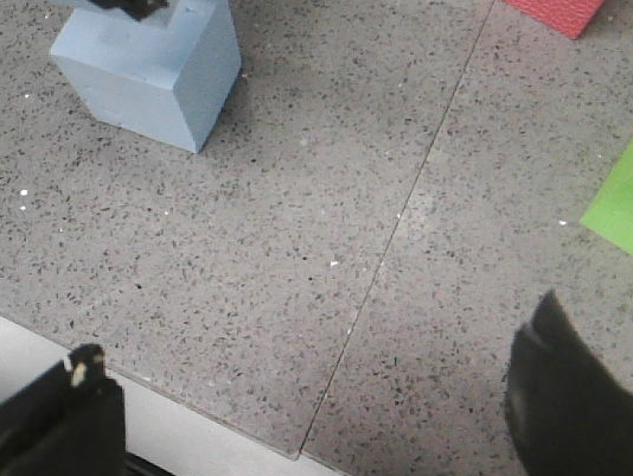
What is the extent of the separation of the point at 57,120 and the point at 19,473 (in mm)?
269

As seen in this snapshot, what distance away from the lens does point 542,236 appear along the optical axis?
0.289 m

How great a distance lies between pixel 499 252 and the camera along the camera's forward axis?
28.6 centimetres

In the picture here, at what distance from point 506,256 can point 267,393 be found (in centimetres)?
13.0

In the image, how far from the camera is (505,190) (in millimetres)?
297

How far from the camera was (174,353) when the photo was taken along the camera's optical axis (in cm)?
27.1

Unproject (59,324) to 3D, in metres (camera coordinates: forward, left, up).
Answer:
(0.276, 0.122, -0.041)

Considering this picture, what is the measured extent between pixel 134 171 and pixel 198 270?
0.065m

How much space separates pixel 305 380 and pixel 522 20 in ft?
0.757

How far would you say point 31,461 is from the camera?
8.3 cm

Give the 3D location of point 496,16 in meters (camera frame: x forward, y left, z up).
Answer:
(0.332, -0.101, 0.125)

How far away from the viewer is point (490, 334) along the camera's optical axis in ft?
0.896

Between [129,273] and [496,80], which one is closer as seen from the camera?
[129,273]

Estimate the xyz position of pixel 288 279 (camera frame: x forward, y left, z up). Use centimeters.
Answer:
(28.2, 1.3, -2.0)

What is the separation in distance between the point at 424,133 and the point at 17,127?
218 mm

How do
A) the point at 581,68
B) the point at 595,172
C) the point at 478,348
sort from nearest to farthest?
1. the point at 478,348
2. the point at 595,172
3. the point at 581,68

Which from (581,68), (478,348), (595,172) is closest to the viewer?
(478,348)

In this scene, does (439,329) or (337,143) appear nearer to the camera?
(439,329)

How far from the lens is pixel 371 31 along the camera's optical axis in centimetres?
33.0

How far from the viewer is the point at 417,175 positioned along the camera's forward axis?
0.985 ft

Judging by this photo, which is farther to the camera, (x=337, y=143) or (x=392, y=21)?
(x=392, y=21)

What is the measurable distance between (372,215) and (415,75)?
0.086 metres

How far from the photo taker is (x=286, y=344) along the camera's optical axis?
27.2 centimetres
